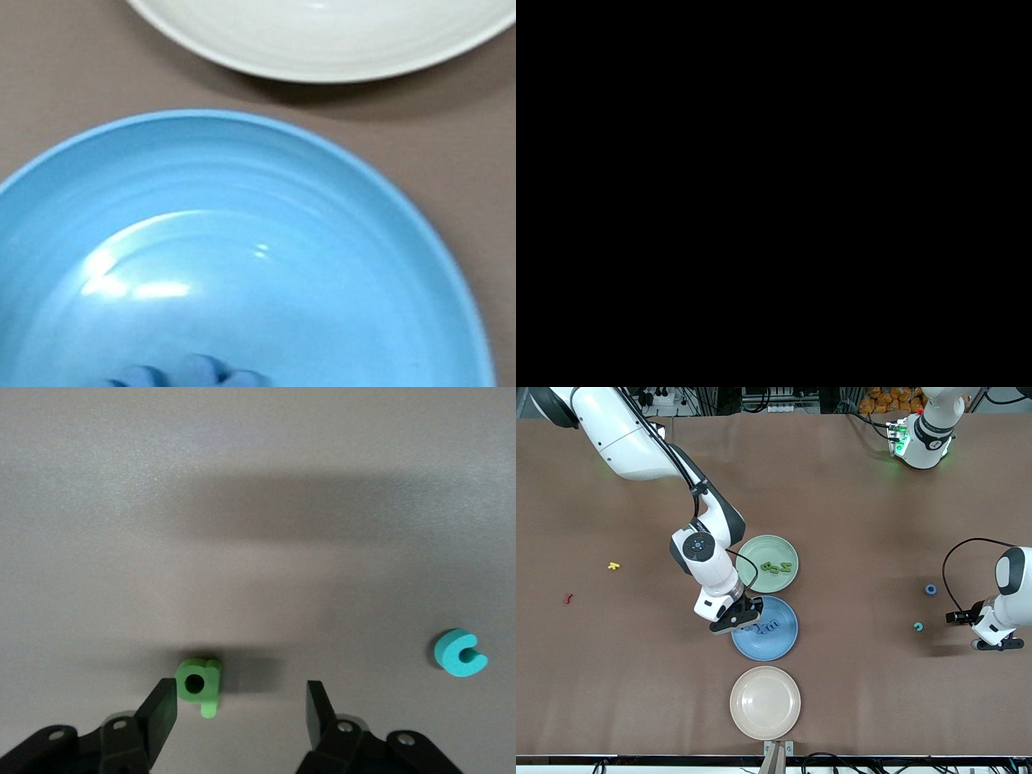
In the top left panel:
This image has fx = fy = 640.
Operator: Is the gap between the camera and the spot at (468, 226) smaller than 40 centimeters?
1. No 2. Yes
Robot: 2. Yes
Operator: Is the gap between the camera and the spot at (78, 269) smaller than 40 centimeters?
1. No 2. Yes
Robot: 2. Yes
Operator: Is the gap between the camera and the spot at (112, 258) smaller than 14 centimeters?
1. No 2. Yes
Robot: 1. No
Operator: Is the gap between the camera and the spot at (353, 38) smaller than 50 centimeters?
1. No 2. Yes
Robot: 2. Yes
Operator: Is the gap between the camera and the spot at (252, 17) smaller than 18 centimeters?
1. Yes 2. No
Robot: 2. No
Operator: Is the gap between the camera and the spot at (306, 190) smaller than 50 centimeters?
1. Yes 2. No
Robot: 1. Yes
